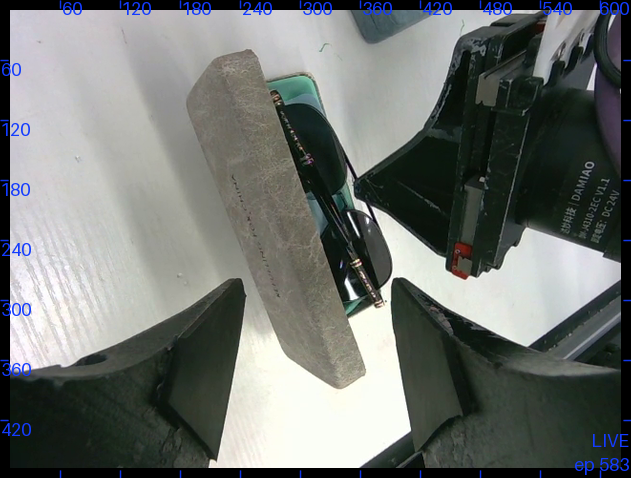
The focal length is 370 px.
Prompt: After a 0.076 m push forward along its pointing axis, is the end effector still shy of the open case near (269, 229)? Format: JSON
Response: {"result": false}

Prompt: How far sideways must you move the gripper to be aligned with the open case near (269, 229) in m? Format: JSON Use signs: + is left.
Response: {"left_m": 0.021}

